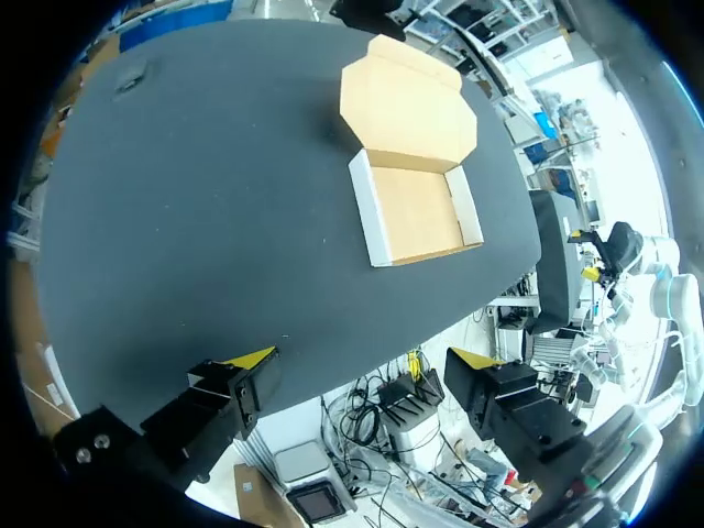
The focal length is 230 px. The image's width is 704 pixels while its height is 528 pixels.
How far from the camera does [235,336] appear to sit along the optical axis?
205 mm

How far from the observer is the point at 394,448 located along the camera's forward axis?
910 millimetres

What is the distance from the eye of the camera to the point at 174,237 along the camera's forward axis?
0.587 feet

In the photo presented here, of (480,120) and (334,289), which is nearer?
(334,289)

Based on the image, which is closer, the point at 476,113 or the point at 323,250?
the point at 323,250

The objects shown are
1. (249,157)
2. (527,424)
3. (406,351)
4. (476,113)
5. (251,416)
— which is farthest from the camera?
(476,113)

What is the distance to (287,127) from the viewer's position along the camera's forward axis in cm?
24.5

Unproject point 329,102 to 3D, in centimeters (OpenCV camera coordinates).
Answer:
(-5.0, -25.3, 27.5)

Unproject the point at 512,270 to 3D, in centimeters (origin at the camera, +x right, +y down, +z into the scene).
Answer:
(35.9, -0.6, 47.5)

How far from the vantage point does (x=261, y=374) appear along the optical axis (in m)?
0.08

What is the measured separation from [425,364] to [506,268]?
987 mm

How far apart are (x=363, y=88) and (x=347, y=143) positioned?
0.278 feet

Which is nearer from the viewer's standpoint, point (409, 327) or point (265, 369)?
point (265, 369)

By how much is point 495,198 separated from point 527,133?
3.35 m

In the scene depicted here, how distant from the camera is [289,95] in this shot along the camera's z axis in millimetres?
247

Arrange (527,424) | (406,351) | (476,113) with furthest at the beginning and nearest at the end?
(476,113) > (406,351) > (527,424)

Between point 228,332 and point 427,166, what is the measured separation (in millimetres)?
357

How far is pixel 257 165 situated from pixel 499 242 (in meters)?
0.49

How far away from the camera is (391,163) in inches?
11.90

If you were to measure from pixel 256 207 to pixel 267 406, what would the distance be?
220mm

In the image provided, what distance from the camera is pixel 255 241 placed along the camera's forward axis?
22.3cm

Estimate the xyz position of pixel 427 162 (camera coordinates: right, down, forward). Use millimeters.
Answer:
(100, -171, 321)

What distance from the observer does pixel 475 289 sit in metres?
0.39
